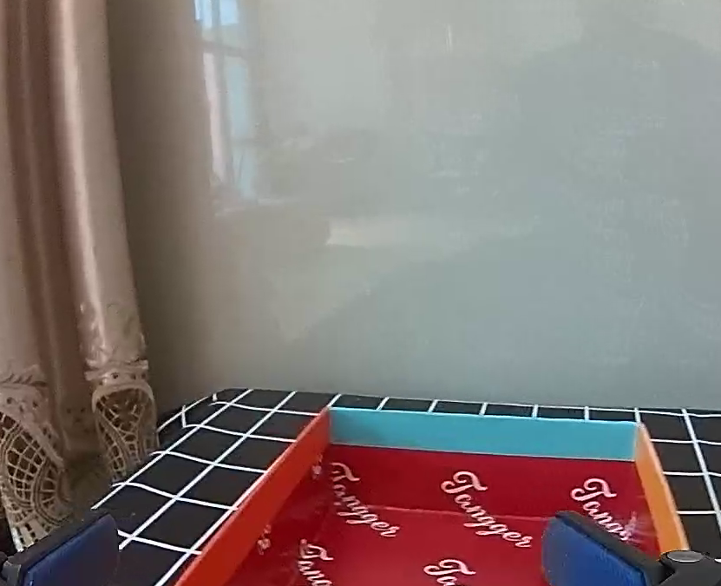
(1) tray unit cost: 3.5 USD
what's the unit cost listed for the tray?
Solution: The listed unit cost is 3.5 USD.
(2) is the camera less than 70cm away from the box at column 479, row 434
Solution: yes
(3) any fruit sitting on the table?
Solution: No, no fruit there.
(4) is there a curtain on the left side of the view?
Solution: Yes, a beige-pink curtain with a lacy bottom edge hangs on the left.
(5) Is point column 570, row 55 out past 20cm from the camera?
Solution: yes
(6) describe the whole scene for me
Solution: An open red box or tray with white script lettering inside sits on a black surface with a white grid pattern. Behind it is a plain, shiny grey-green wall with faint reflections, and a curtain with lace trim hangs on the left. Dark blue gripper fingers show at the bottom of the frame.
